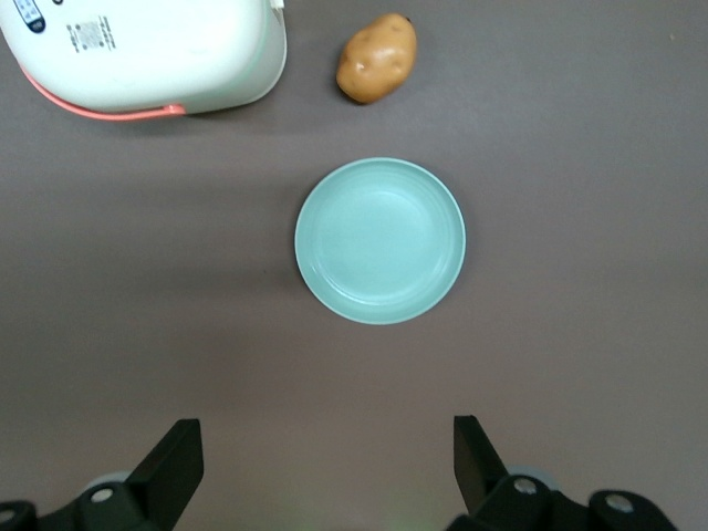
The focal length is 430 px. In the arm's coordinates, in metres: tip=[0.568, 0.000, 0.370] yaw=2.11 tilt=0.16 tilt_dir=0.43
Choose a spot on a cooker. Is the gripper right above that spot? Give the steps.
Cooker: pixel (155, 49)
Where the gripper would land: (356, 224)
Gap right in the image ≈ -0.134 m
Gap up in the image ≈ 0.161 m
Image right, in the arm's axes = (cos(yaw), sin(yaw)) = (cos(2.11), sin(2.11)) = (-0.513, 0.858)
Image up, in the arm's axes = (-sin(yaw), cos(yaw)) = (-0.858, -0.513)
Move = gap right × image right + gap up × image up = -0.134 × (-0.513, 0.858) + 0.161 × (-0.858, -0.513) = (-0.069, -0.198) m
Goal = tip + move = (0.568, 0.000) + (-0.069, -0.198) = (0.499, -0.198) m
Distance to move = √((-0.069)² + (-0.198)²) = 0.210 m
Lined up (within 0.02 m)? 0.210 ≥ 0.02, so no
